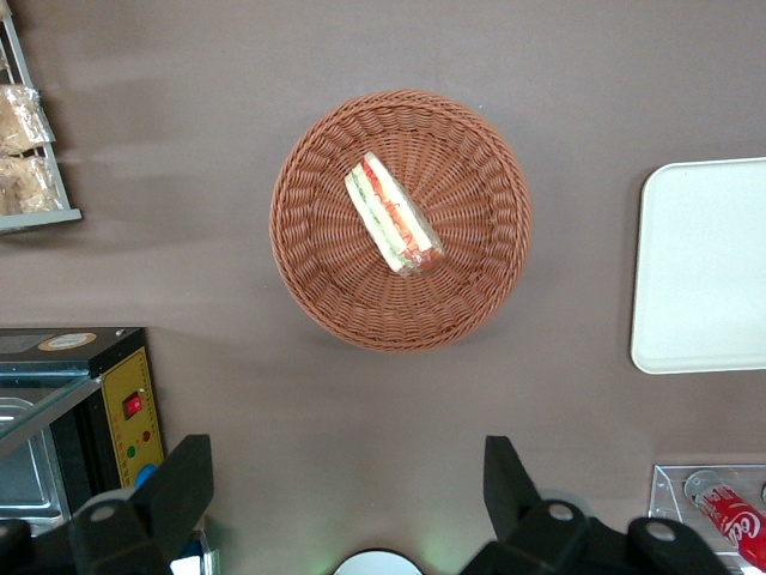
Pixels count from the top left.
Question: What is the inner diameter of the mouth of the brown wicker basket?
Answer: 10.8 in

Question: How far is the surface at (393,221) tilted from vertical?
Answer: 53°

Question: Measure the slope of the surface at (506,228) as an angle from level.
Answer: 63°

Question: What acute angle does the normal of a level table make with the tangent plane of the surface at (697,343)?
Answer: 90°

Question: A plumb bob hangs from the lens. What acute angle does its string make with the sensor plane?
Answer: 76°

